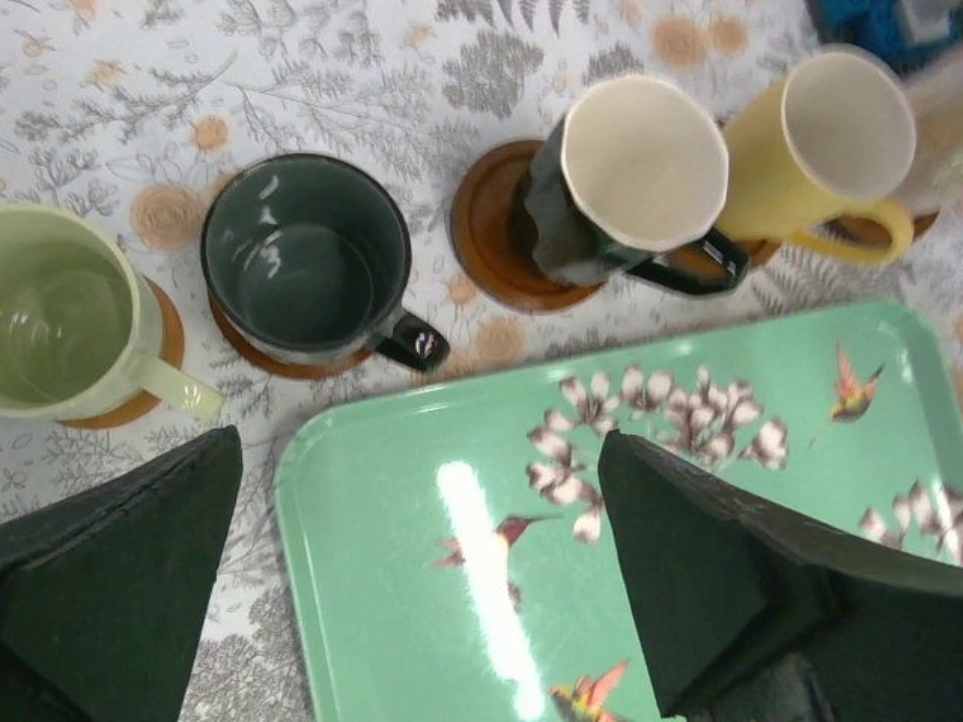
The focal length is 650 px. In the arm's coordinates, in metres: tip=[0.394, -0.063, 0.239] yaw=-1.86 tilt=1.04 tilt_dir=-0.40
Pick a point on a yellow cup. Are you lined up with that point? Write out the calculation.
Yellow cup: pixel (822, 136)
Where the gripper would land if lowered vertically: (350, 462)
Offset right in the picture: about 0.259 m
Offset up in the picture: about 0.186 m
Picture right, in the arm's axes = (cos(yaw), sin(yaw)) = (cos(-1.86), sin(-1.86)) = (-0.285, -0.958)
Picture up, in the arm's axes = (-sin(yaw), cos(yaw)) = (0.958, -0.285)
Move = offset right * picture right + offset up * picture up = 0.259 * (-0.285, -0.958) + 0.186 * (0.958, -0.285) = (0.104, -0.301) m
New position = tip + move = (0.394, -0.063) + (0.104, -0.301) = (0.498, -0.364) m
Distance to move = sqrt(0.104^2 + (-0.301)^2) = 0.318 m
Lined up (within 0.02 m)? 0.318 >= 0.02, so no
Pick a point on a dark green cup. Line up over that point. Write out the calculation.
Dark green cup: pixel (304, 241)
Where the gripper would land if lowered vertically: (350, 462)
Offset right in the picture: about -0.030 m
Offset up in the picture: about 0.122 m
Picture right, in the arm's axes = (cos(yaw), sin(yaw)) = (cos(-1.86), sin(-1.86)) = (-0.285, -0.958)
Picture up, in the arm's axes = (-sin(yaw), cos(yaw)) = (0.958, -0.285)
Move = offset right * picture right + offset up * picture up = -0.030 * (-0.285, -0.958) + 0.122 * (0.958, -0.285) = (0.125, -0.006) m
New position = tip + move = (0.394, -0.063) + (0.125, -0.006) = (0.519, -0.069) m
Distance to move = sqrt(0.125^2 + (-0.006)^2) = 0.125 m
Lined up before moving (within 0.02 m)? 0.125 >= 0.02, so no
